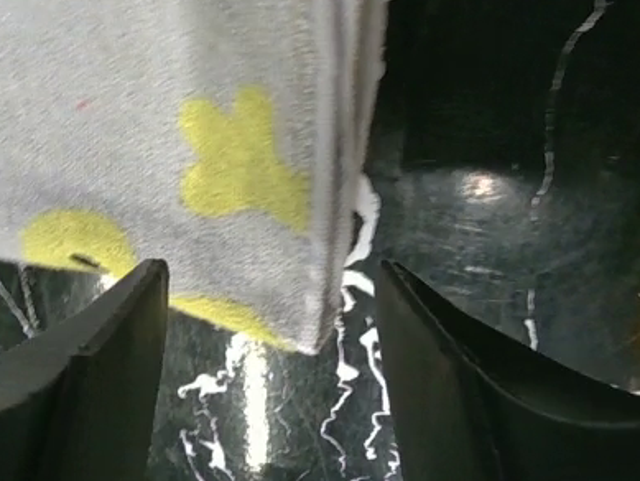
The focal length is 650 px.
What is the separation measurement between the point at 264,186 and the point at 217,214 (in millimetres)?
17

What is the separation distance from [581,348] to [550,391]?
0.12 m

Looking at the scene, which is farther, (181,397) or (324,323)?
(181,397)

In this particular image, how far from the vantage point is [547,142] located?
15.9 cm

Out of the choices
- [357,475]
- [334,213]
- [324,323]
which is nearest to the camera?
[334,213]

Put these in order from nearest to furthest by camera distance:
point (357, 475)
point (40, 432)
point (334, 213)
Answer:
1. point (40, 432)
2. point (334, 213)
3. point (357, 475)

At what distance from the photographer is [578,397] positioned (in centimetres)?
7.7

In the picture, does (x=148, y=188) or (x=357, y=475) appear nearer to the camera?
(x=148, y=188)

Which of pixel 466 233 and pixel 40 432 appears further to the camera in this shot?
pixel 466 233

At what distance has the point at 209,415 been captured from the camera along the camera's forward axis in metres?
0.25

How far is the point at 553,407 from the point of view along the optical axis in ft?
0.23

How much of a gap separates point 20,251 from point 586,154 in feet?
0.54

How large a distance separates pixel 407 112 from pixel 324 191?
3.2 cm

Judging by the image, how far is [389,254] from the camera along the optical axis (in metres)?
0.19

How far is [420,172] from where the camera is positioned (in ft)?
0.57

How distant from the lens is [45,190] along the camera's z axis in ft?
0.59

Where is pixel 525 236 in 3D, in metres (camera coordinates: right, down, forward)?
(0.054, -0.001, 0.174)

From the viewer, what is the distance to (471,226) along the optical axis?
177 millimetres

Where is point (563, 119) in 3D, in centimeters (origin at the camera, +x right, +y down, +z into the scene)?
(5.8, -2.9, 15.5)

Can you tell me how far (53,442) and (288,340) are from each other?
0.342ft

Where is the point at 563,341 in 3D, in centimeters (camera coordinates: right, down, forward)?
(6.9, 2.8, 18.9)

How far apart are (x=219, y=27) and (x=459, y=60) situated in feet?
0.19

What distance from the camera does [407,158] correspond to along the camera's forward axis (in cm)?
17.2
